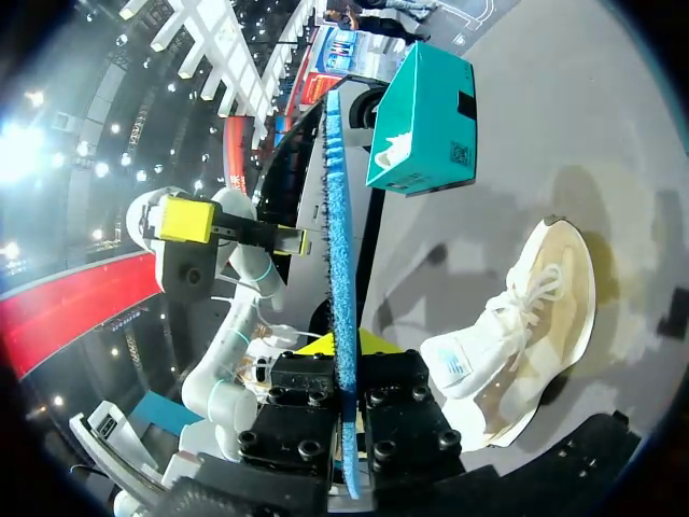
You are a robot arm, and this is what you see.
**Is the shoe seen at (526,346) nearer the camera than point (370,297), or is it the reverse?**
the shoe seen at (526,346)

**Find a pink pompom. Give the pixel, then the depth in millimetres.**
no pink pompom in view

